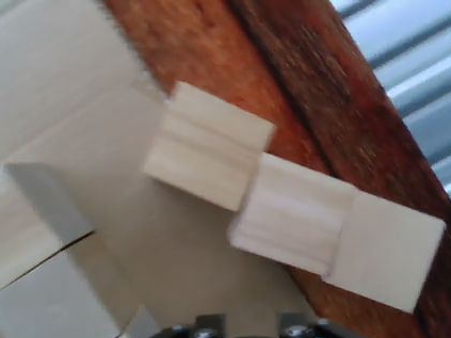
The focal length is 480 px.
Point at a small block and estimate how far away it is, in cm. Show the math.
Pixel: (390, 236)
Opposite edges: (368, 296), (401, 206)
Apparent size = sqrt((401 - 368)^2 + (296 - 206)^2) = 96 px
Actual size: about 5.9 cm
Distance from the camera = focal length * actual size / apparent size = 480 * 5.9 / 96 = 29.5 cm
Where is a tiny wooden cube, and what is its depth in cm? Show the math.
Pixel: (210, 143)
Opposite edges: (161, 126), (255, 168)
Apparent size = sqrt((255 - 161)^2 + (168 - 126)^2) = 103 px
Actual size: about 5.9 cm
Distance from the camera = focal length * actual size / apparent size = 480 * 5.9 / 103 = 27.5 cm
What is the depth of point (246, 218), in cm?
28.3
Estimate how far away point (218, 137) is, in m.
0.279
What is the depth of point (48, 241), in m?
0.276
